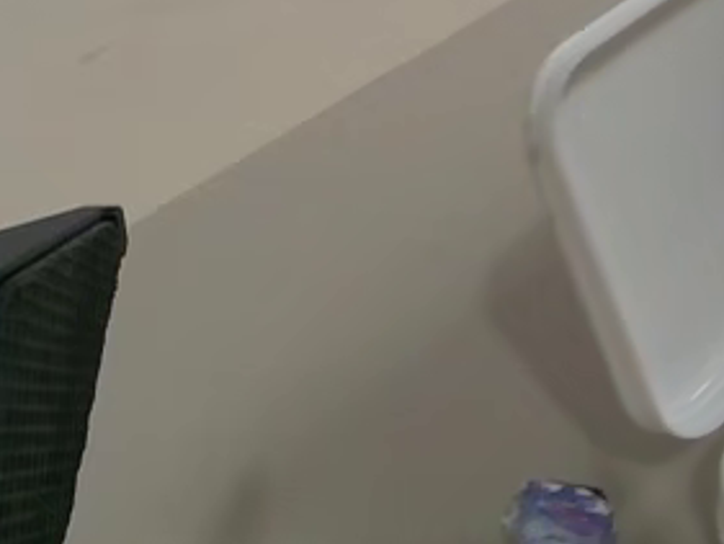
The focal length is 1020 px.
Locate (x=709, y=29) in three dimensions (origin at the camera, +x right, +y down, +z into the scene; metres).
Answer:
(0.074, -0.052, 0.211)

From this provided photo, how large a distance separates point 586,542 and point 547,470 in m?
0.033

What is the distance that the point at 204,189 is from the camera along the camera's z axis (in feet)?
1.155

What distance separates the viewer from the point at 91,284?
0.094 meters

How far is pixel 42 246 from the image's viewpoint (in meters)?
0.085

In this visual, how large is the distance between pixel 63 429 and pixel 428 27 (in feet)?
1.144

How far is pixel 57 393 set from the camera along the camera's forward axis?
0.086 m

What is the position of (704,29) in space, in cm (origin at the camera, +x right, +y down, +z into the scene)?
(7.3, -5.1, 21.0)

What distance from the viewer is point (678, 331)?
0.205 metres

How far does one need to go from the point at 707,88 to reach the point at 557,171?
0.048 metres

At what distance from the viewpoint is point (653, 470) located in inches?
9.34

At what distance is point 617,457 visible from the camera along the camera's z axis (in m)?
0.241

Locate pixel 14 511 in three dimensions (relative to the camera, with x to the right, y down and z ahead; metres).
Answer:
(-0.025, 0.017, 0.077)

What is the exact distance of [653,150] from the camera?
202 millimetres

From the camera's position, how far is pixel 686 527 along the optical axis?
0.225 metres

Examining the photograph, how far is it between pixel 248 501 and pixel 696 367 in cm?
10.8
